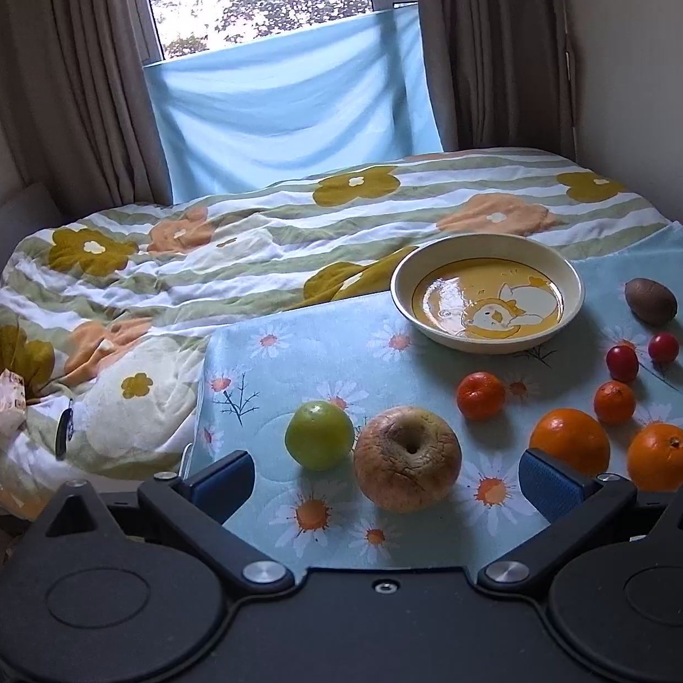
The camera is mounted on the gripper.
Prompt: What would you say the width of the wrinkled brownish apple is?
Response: Around 6.9cm

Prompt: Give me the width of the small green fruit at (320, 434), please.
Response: Around 5.1cm

